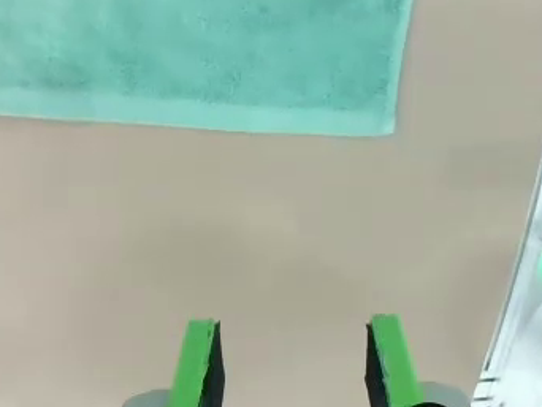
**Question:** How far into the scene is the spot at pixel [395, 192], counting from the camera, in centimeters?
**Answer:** 41.1

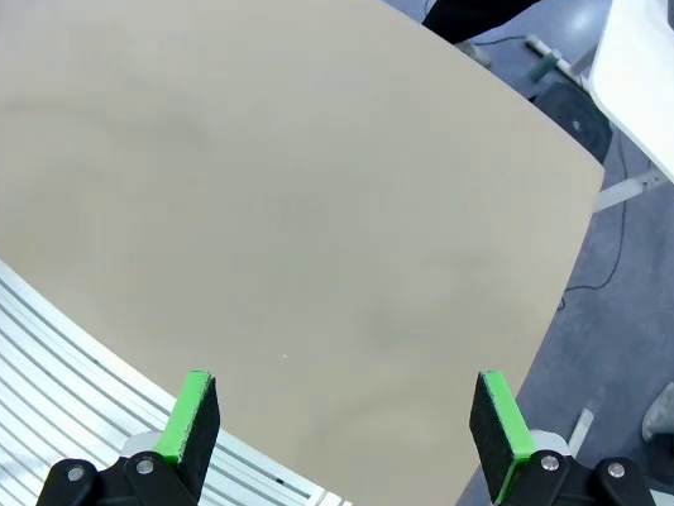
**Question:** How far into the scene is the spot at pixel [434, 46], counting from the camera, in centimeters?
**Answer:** 61.4

